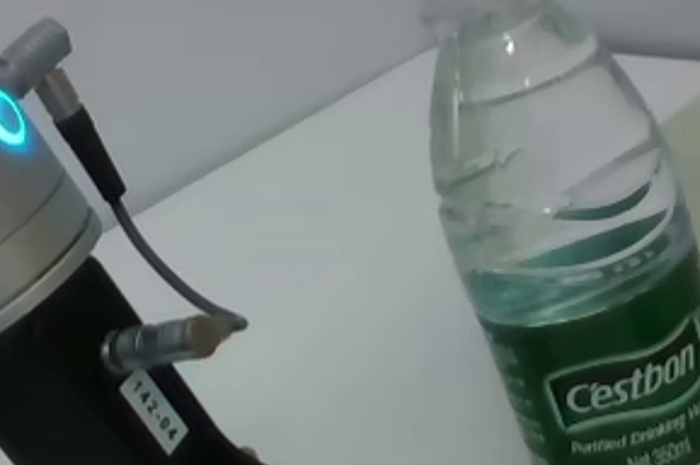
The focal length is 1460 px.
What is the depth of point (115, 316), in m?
0.319
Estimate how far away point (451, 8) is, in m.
0.341
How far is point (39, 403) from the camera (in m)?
0.315
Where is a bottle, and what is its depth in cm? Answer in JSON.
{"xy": [565, 221], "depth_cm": 35.1}
